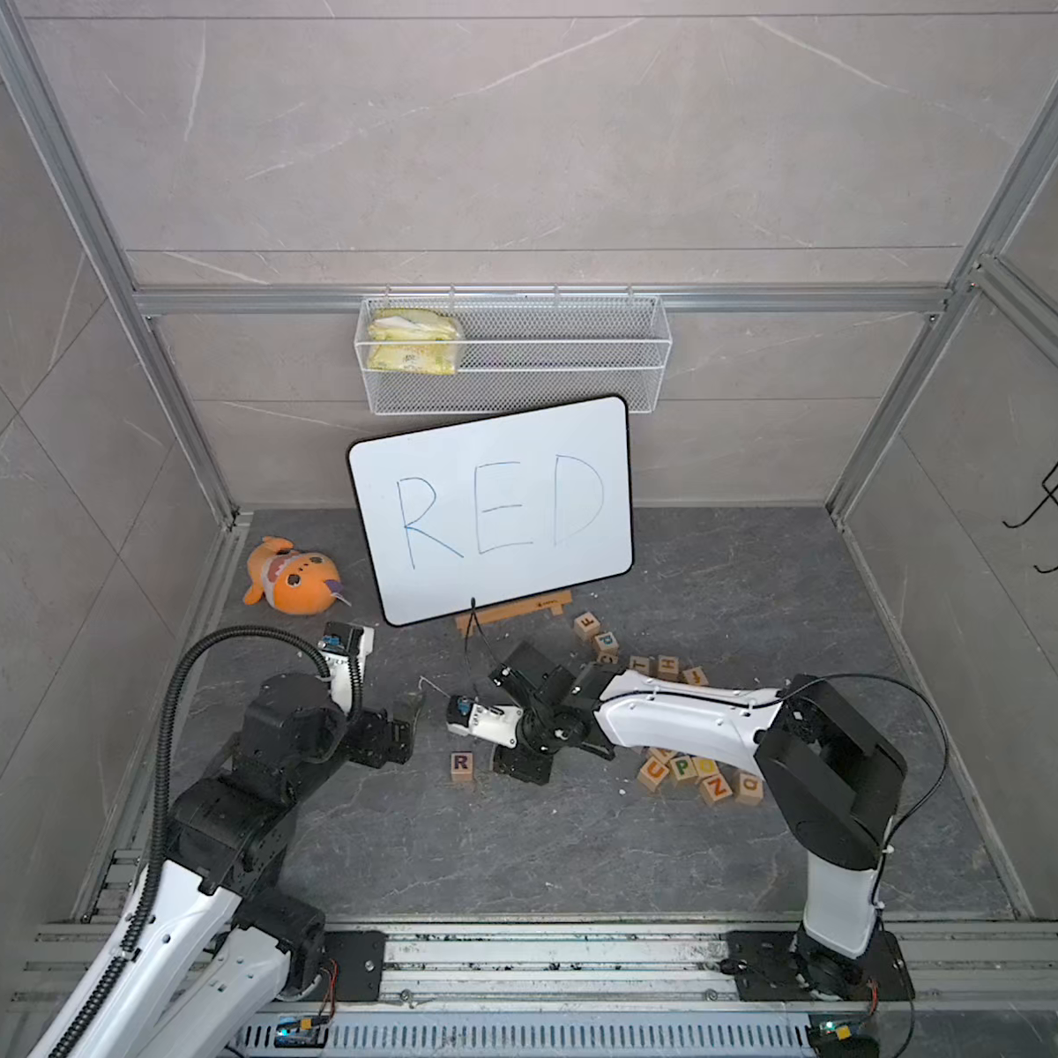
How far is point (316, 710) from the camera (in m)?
0.538
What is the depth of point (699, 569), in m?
1.146
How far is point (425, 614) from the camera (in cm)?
100.9
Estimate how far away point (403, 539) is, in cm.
94.3
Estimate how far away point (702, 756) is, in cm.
57.3
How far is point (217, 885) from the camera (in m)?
0.469
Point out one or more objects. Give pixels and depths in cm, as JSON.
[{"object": "wooden block purple R", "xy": [464, 765], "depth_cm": 88.2}, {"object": "white dry-erase board", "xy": [470, 515], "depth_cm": 95.3}, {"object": "orange plush toy", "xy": [299, 583], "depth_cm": 101.5}, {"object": "metal base rail", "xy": [375, 978], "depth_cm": 74.5}, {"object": "wooden easel stand", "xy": [555, 604], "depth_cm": 103.8}, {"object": "wooden block letter U", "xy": [653, 772], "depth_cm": 87.5}]
